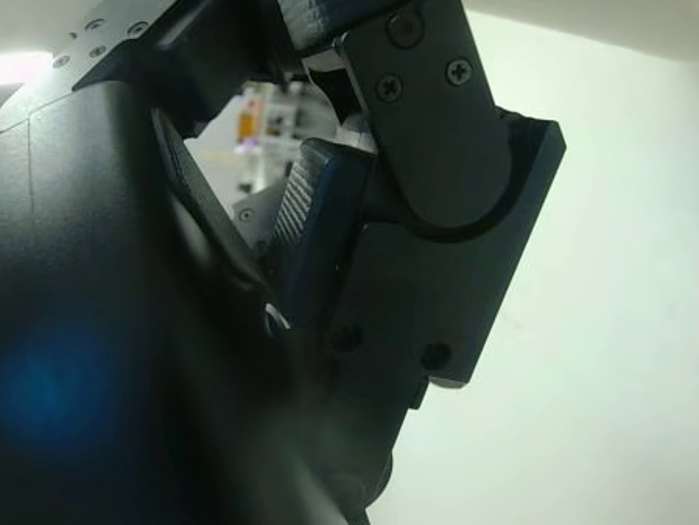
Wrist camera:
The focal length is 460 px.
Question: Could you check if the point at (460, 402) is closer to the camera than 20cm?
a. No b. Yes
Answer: a.

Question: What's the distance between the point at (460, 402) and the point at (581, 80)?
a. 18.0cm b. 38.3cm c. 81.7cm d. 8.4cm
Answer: a.

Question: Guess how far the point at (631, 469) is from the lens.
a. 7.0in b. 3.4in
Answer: a.

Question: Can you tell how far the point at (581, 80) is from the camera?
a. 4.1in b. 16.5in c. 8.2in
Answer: c.

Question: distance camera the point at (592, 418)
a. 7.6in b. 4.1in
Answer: a.

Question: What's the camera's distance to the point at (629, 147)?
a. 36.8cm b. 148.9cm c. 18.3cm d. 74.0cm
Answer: c.

